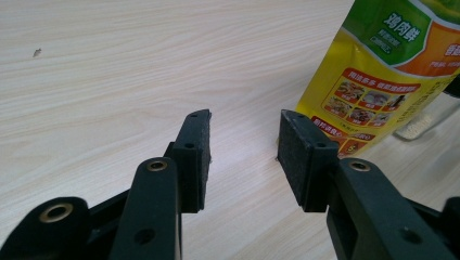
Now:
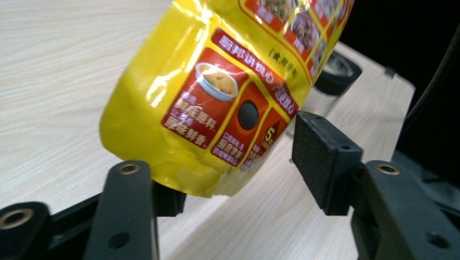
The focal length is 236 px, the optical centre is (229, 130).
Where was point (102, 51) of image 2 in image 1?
[220, 43]
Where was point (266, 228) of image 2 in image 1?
hidden
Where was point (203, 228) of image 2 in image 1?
hidden
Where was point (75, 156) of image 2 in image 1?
hidden
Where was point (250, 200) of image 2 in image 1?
hidden
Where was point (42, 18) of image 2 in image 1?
[175, 14]
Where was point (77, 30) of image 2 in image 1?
[200, 24]
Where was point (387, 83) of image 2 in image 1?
out of view
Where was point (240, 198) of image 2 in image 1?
hidden
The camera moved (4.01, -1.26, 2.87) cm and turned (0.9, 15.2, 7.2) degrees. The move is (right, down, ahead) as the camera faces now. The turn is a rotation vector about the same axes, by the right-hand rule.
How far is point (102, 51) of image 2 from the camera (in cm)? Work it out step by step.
In image 1: (220, 43)
Lens distortion: small
Corrected for the turn = (220, 43) rotated by (-0.9, -15.2, -7.2) degrees = (144, 49)
Parallax in x = 144 − 102 = 42 px
Pixels from centre = 144 − 229 = -85 px
Depth = (focal length × move right − pixels from centre × move ahead) ÷ parallax = (236 × 4.01 − (-85) × 2.87) ÷ 42 = (946.36 − (-243.95)) ÷ 42 = 1190.31 ÷ 42 = 28.3 cm
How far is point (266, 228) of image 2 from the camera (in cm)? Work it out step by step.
In image 1: hidden, so can't triangulate
Depth ≈ 18.8 cm
